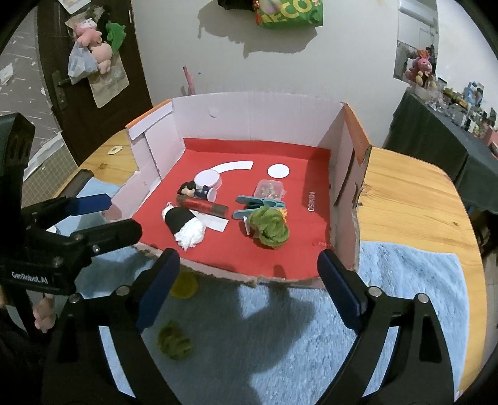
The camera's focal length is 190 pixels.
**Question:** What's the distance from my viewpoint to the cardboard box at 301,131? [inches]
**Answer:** approx. 10.5 in

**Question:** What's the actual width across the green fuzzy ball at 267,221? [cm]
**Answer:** approx. 3.0 cm

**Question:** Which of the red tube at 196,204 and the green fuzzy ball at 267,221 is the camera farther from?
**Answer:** the red tube

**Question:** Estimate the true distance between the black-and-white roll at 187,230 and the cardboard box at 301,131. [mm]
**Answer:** approx. 208 mm

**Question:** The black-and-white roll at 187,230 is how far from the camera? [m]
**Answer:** approx. 0.193 m

